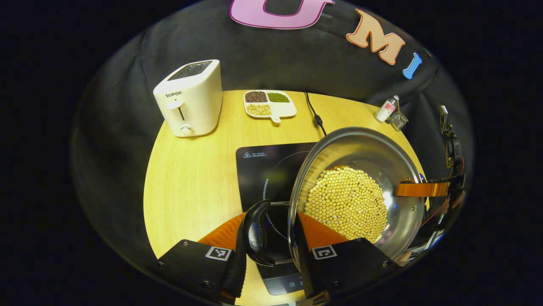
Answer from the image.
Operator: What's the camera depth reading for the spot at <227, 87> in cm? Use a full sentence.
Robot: The camera is separated from the spot at <227, 87> by 40.7 centimetres.
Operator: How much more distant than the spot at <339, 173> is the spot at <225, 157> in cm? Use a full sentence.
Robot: Taking the spot at <339, 173> as the reference, the spot at <225, 157> is farther away by 7.9 centimetres.
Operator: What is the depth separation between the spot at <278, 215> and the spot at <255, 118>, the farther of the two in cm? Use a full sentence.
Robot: The camera's distance to the spot at <255, 118> is greater than its distance to the spot at <278, 215> by 17.4 centimetres.
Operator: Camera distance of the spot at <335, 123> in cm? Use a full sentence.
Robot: The spot at <335, 123> has a depth from the camera of 41.6 centimetres.
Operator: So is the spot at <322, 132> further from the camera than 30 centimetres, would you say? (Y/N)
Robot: Y
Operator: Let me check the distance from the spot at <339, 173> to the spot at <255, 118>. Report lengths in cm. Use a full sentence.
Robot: In the real scene, the spot at <339, 173> and the spot at <255, 118> are separated by 27.4 centimetres, point to point.
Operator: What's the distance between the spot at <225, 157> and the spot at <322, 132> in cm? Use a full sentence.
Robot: In the real scene, the spot at <225, 157> and the spot at <322, 132> are separated by 28.5 centimetres, point to point.
